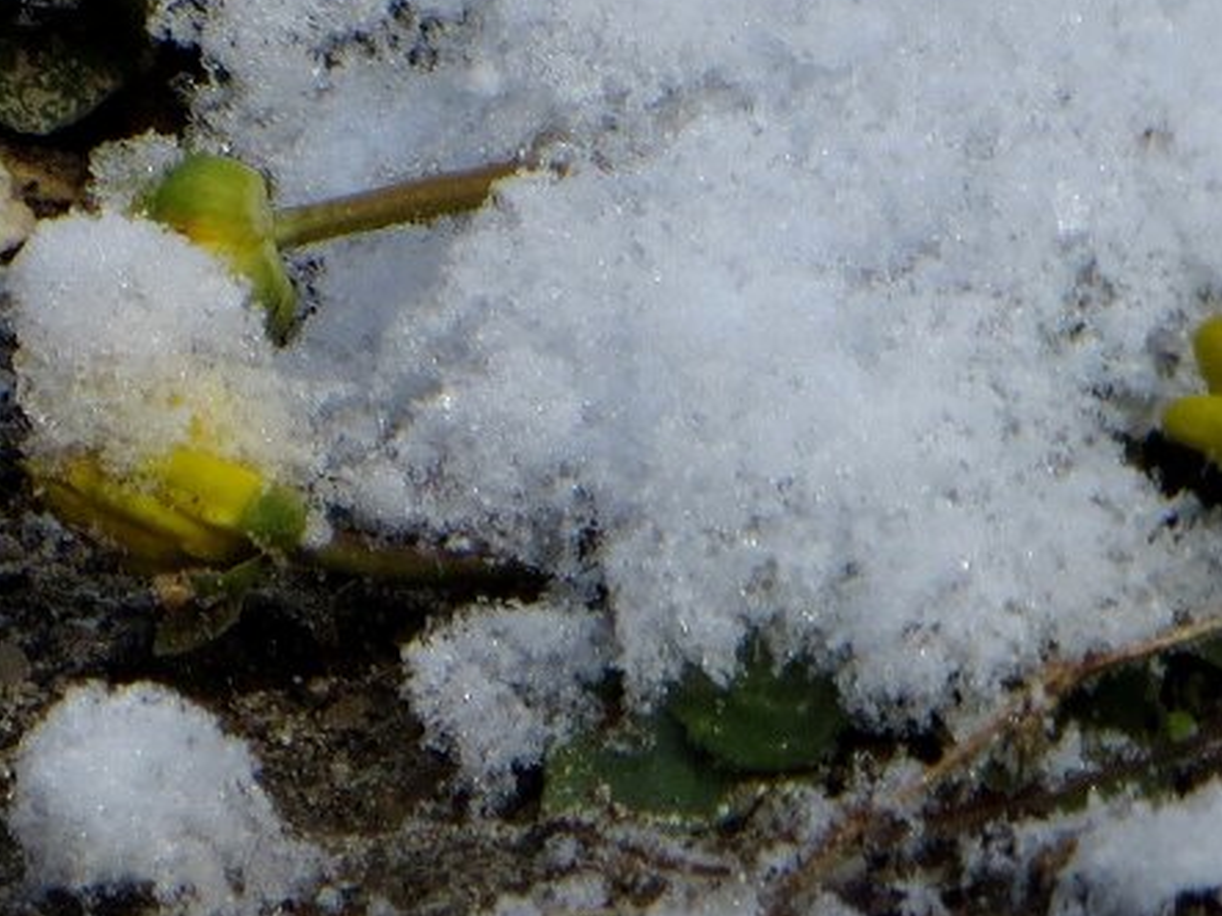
**Question:** How much is the distance from the white snow crust located at <155, 812> to the flower stalk emerging from snow located at <277, 230> (cm)?
**Answer:** 5.9 centimeters or so.

**Question:** camera to the point at <850, 633> distance pls
(in cm)
**Answer:** 35.9 centimeters from the camera.

**Question:** Need depth of the white snow crust located at <155, 812> from the camera. (in cm)
**Answer:** Estimated at 35.6 centimeters.

